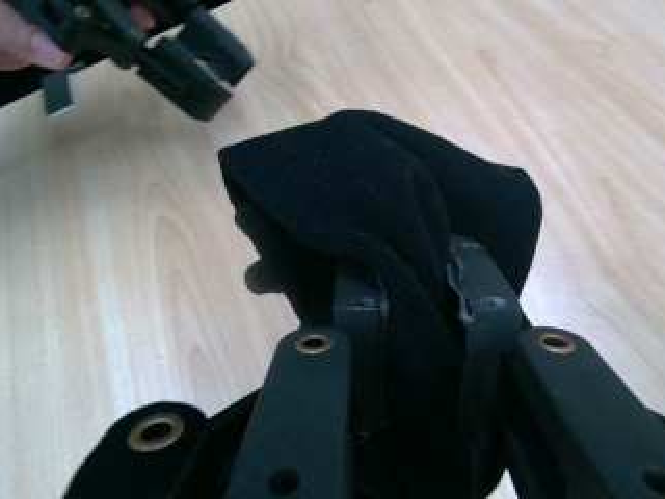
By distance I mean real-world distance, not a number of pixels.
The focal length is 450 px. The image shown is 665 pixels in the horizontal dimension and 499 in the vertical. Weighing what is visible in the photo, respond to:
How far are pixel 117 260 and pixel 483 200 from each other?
238mm

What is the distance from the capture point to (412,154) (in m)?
0.09

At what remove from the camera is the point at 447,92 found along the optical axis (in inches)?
10.65

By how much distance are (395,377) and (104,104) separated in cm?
34.1

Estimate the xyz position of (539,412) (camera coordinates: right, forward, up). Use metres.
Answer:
(0.028, 0.059, -0.022)

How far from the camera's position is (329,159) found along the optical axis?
89 millimetres

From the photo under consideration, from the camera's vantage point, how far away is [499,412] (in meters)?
0.07

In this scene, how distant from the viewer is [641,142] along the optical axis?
0.735 ft

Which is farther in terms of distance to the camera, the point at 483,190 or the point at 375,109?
the point at 375,109

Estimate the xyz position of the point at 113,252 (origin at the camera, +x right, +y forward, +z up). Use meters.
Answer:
(-0.128, 0.276, -0.002)

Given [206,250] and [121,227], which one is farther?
[121,227]

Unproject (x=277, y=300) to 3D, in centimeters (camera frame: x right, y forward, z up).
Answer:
(-2.8, 23.6, -2.6)

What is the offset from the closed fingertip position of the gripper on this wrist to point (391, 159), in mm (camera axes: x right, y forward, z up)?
(-7, -24, 24)

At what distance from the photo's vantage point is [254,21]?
34.5cm

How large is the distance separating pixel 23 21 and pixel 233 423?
218mm

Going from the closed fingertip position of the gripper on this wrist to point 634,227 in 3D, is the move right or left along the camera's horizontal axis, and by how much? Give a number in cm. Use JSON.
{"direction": "right", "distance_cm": 12.7}

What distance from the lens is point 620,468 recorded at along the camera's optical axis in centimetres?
4.4

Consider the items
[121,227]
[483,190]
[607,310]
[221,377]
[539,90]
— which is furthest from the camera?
[121,227]

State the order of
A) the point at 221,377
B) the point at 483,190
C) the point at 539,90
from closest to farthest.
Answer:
the point at 483,190
the point at 221,377
the point at 539,90

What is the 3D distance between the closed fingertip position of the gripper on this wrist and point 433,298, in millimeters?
33

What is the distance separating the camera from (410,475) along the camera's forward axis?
0.264ft

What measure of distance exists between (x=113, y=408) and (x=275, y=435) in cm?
21.3

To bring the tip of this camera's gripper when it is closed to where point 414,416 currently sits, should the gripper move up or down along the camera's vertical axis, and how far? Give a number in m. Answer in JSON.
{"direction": "down", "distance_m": 0.023}

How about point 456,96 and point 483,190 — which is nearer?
point 483,190

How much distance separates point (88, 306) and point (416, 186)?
0.24 metres

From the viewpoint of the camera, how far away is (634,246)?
20.1 cm

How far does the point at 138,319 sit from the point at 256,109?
5.89 inches
